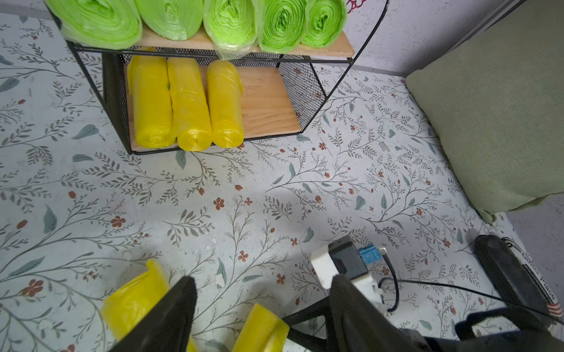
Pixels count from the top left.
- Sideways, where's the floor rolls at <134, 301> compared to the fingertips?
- 12.5 cm to the left
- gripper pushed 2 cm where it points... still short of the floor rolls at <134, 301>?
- yep
